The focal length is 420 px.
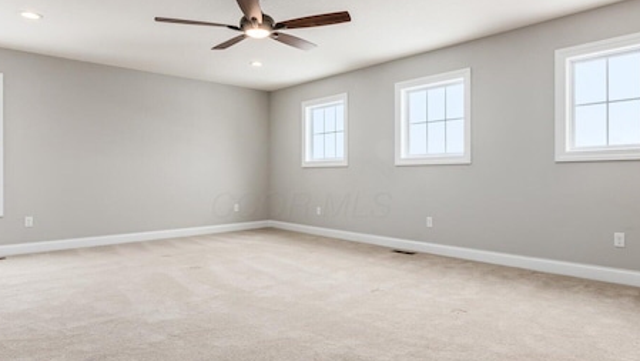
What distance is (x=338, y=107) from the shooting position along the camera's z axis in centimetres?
709

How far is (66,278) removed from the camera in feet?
13.1

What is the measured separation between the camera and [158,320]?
288cm

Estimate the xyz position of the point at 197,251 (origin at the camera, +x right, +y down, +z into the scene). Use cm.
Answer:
(-163, 95, 547)

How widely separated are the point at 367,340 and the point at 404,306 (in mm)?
788

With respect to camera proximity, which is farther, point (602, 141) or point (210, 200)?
point (210, 200)

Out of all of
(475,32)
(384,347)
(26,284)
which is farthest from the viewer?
(475,32)

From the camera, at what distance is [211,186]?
7.26 metres

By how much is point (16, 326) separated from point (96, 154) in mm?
3676

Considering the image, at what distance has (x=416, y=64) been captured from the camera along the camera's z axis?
5.77 metres

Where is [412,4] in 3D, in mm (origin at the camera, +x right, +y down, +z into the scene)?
(855, -1626, 4084)

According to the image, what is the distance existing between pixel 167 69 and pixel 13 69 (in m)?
1.94

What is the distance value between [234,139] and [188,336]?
5.34 meters

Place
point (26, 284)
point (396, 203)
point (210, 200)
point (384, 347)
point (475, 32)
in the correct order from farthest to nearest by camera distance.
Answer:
point (210, 200)
point (396, 203)
point (475, 32)
point (26, 284)
point (384, 347)

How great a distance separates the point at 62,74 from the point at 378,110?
4396 millimetres

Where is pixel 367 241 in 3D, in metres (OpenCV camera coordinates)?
(0.69, 0.93, 6.31)

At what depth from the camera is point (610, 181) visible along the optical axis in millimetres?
4127

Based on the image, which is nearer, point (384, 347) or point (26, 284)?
point (384, 347)

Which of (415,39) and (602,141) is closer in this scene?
(602,141)

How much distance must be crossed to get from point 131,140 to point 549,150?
5.53 m

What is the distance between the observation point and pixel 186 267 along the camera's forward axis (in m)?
4.54

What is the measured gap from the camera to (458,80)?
212 inches

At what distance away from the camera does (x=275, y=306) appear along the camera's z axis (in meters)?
3.25
